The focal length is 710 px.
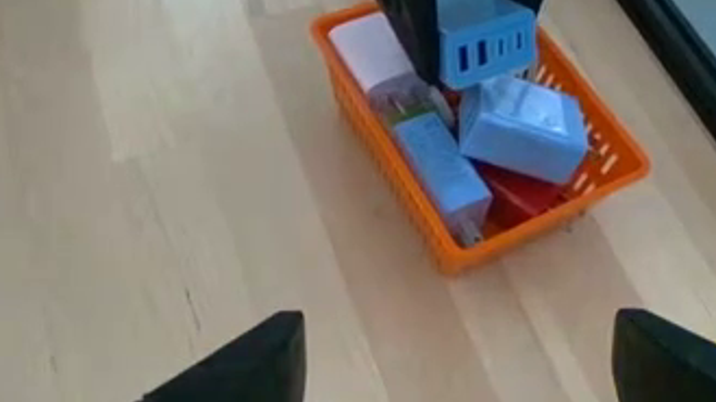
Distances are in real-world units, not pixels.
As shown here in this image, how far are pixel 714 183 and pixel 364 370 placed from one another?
232 millimetres

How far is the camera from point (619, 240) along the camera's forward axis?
1.230ft

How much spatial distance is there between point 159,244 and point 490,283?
16.9 centimetres

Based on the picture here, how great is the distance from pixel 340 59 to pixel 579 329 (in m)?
0.181

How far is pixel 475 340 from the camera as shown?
1.124ft

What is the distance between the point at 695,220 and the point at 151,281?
0.293m

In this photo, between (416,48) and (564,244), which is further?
(564,244)

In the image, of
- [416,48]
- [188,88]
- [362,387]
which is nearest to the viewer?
[416,48]

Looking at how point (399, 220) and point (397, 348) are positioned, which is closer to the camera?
point (397, 348)

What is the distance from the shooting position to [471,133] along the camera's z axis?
1.084 ft

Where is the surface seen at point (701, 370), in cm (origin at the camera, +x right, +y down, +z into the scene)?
(4.0, 2.0, 7.9)

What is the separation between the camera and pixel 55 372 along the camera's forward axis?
326 millimetres

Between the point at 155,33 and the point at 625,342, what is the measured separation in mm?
391

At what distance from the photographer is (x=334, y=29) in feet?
1.207

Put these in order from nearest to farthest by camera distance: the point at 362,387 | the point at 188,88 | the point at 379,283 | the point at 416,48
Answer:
the point at 416,48 < the point at 362,387 < the point at 379,283 < the point at 188,88

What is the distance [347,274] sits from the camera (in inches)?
14.10

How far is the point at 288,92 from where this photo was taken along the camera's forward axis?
416 millimetres

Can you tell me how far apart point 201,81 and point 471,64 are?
175 millimetres

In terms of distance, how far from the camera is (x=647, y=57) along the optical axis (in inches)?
17.56

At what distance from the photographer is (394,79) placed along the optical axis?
347mm

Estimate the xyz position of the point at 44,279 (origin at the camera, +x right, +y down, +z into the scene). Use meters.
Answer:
(-0.151, 0.038, 0.350)

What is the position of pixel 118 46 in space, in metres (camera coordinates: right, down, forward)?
(-0.140, -0.091, 0.428)

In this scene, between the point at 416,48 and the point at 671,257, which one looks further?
the point at 671,257
